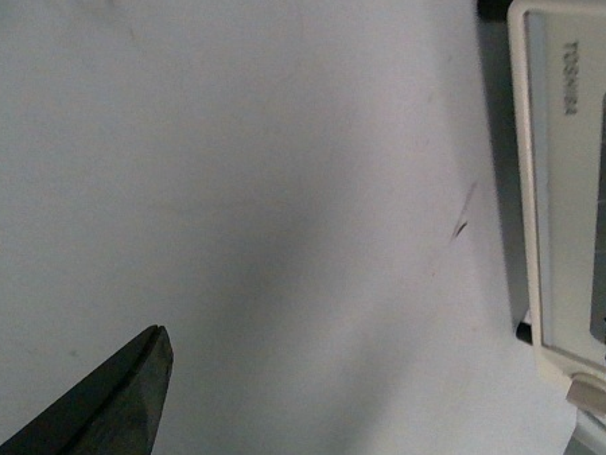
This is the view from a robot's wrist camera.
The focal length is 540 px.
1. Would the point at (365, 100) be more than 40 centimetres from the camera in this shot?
no
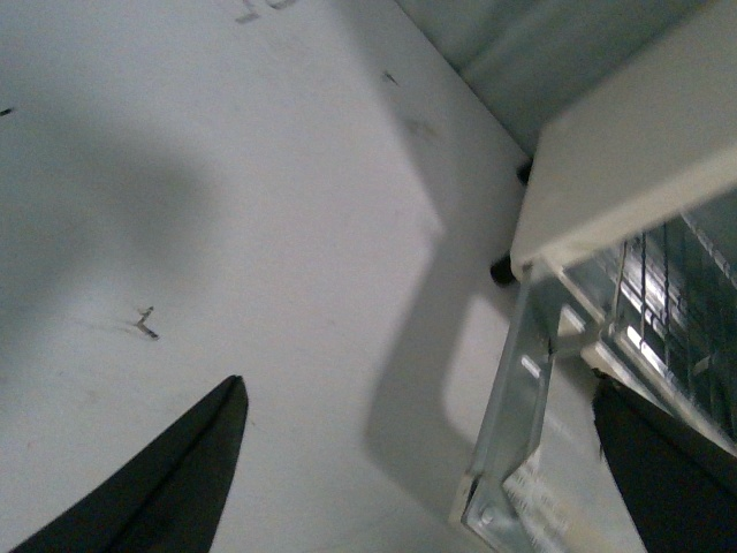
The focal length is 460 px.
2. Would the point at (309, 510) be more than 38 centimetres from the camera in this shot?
no
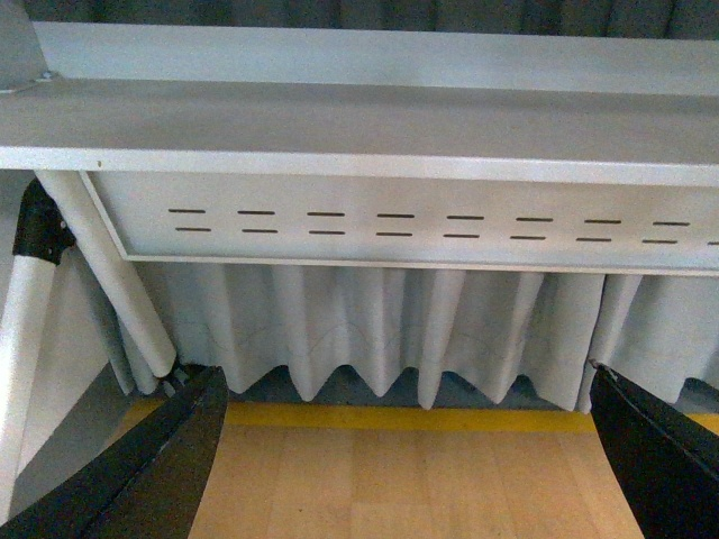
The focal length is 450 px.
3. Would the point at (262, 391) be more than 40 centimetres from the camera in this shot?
yes
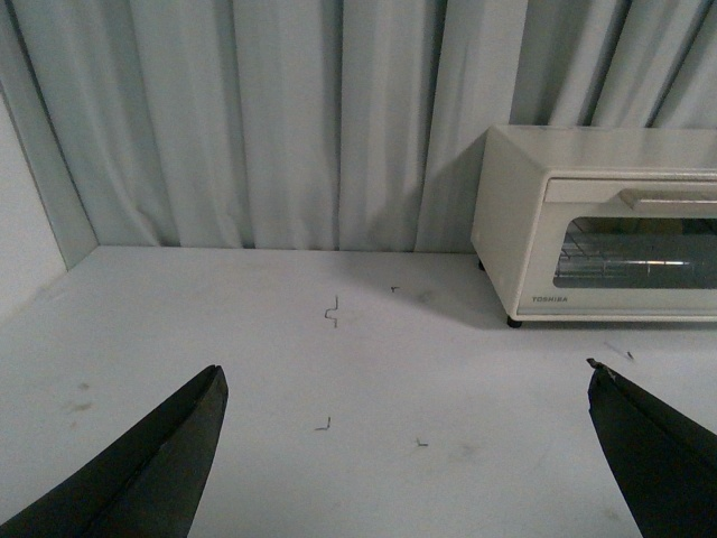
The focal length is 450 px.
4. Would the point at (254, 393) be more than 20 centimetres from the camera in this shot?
yes
